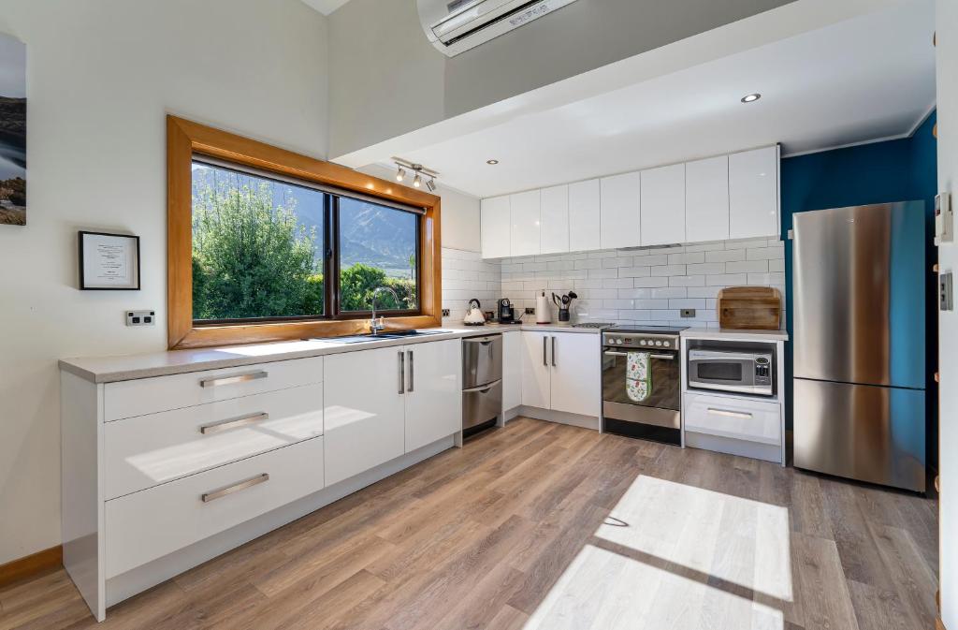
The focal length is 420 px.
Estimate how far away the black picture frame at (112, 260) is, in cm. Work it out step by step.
Edge pixels: (78, 260), (140, 260)
Physical size ≈ 27.5 cm
Size in pixels = 140 − 78 = 62 px
Distance from the camera = focal length × physical size ÷ size in pixels = 420 × 27.5 ÷ 62 = 186.3 cm
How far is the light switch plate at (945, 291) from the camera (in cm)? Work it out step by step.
Edge pixels: (945, 270), (946, 311)
Physical size ≈ 12.5 cm
Size in pixels = √((946 − 945)² + (311 − 270)²) = 41 px
Distance from the camera = focal length × physical size ÷ size in pixels = 420 × 12.5 ÷ 41 = 128.0 cm
